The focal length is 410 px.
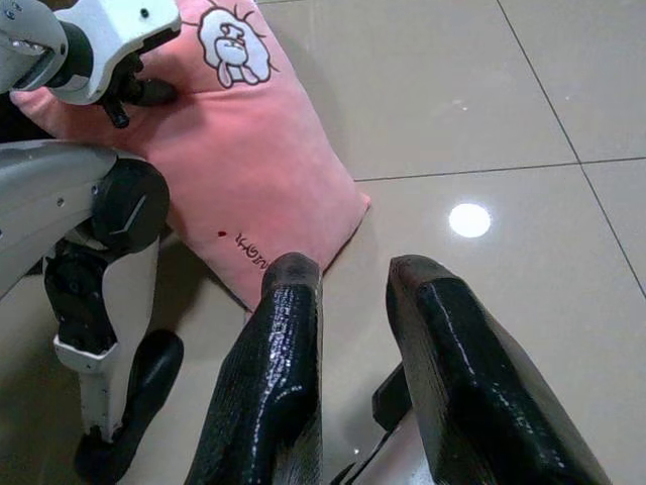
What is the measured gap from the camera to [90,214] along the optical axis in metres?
0.337

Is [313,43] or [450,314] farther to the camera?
[313,43]

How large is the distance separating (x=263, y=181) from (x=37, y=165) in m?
0.216

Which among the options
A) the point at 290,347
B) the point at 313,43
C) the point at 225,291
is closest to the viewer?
the point at 290,347

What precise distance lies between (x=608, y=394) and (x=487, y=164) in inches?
14.47

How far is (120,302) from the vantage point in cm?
40.8

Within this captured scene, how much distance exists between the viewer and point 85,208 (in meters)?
0.327

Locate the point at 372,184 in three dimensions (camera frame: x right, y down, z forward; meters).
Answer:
(0.081, -0.087, 0.668)

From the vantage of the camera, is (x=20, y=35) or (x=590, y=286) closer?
(x=20, y=35)

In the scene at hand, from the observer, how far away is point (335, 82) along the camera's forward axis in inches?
30.25

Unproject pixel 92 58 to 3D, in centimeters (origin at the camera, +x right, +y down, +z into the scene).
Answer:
(-16.4, -12.8, 29.0)

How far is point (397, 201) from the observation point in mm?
653

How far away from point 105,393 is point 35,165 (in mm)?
295

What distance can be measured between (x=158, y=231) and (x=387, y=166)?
0.403 m

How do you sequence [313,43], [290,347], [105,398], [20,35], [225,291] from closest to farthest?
[290,347]
[20,35]
[105,398]
[225,291]
[313,43]

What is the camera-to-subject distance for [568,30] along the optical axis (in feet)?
2.713

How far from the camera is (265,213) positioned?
46.9 cm

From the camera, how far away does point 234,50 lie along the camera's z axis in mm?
416

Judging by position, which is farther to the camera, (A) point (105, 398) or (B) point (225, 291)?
(B) point (225, 291)

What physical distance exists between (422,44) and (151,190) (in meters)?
0.662

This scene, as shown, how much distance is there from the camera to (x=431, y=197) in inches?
25.69

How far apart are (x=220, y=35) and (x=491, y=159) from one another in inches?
18.66

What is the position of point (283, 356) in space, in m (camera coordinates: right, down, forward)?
(-0.006, 0.017, 0.061)
